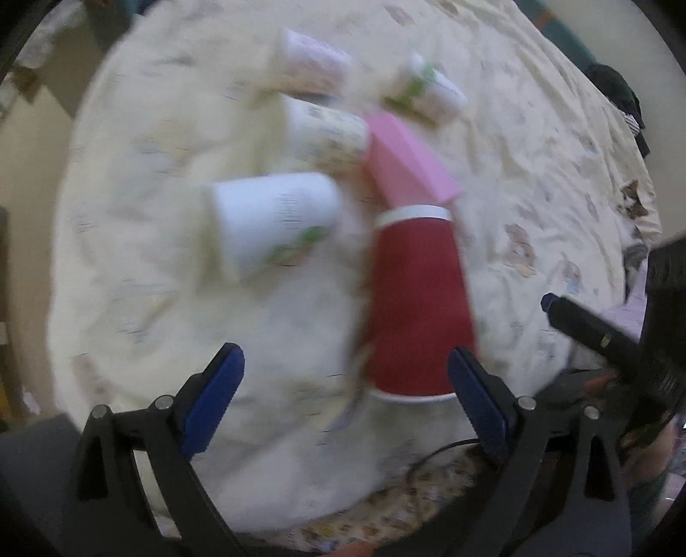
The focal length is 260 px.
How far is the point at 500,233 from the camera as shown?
0.938 ft

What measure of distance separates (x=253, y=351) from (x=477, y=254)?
9.69 inches

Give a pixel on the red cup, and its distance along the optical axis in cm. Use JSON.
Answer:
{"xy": [419, 300], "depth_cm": 17.3}

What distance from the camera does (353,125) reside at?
7.52 inches

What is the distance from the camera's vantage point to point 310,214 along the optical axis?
0.544 feet

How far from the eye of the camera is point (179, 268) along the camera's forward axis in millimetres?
183

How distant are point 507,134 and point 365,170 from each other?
27.0 cm

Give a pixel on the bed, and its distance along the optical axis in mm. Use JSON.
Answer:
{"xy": [536, 150], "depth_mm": 323}

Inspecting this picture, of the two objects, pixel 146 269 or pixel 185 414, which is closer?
pixel 185 414

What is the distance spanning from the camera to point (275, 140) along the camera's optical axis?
7.09 inches

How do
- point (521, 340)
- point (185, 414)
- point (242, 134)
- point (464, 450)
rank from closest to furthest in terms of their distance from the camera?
1. point (185, 414)
2. point (242, 134)
3. point (464, 450)
4. point (521, 340)

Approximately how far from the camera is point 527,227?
29.9 centimetres

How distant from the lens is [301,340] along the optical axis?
0.19m

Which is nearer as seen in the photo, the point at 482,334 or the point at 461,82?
the point at 482,334

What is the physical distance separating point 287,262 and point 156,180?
0.14 metres

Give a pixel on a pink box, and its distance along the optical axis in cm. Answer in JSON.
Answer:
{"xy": [407, 166], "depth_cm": 19.8}

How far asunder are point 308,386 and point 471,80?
18.21 inches

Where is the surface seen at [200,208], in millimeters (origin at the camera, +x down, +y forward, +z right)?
(-57, 196, -122)

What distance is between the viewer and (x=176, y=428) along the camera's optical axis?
2.32 inches

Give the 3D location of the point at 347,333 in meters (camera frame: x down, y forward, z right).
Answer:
(0.047, 0.208, 0.003)
